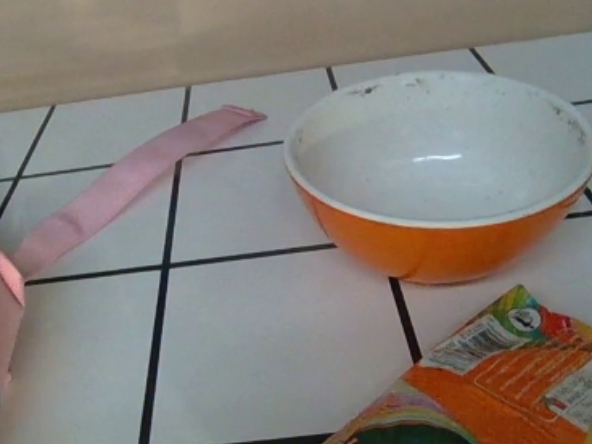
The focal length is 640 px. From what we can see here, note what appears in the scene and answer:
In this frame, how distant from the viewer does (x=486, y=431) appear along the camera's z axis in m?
0.173

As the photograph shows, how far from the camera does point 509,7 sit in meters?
0.480

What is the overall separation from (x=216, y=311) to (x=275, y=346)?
0.033m

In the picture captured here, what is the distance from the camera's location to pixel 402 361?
0.777 ft

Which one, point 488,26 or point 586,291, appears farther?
point 488,26

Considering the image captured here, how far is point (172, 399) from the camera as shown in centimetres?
23.1

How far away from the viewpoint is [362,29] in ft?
1.572

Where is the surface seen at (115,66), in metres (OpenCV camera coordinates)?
(-0.138, -0.118, 0.475)

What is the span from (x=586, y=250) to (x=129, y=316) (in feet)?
0.642

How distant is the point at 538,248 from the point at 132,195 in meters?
0.200

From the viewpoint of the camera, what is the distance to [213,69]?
0.484 metres

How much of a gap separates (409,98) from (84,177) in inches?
7.53

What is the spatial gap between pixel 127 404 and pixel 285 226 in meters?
0.117

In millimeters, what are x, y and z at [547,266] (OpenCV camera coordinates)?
(103, 18, 269)

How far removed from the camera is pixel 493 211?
272 millimetres

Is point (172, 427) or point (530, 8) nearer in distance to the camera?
point (172, 427)

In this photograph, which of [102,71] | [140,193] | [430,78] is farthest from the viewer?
[102,71]

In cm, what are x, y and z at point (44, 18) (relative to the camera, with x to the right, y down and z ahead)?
(-18.4, -14.9, 45.0)

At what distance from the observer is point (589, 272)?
0.265 metres

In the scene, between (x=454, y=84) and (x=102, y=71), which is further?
(x=102, y=71)

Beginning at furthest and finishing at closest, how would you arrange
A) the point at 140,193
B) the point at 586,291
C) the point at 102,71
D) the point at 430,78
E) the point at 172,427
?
the point at 102,71 > the point at 140,193 > the point at 430,78 > the point at 586,291 > the point at 172,427

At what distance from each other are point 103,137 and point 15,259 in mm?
123

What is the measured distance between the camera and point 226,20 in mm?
465
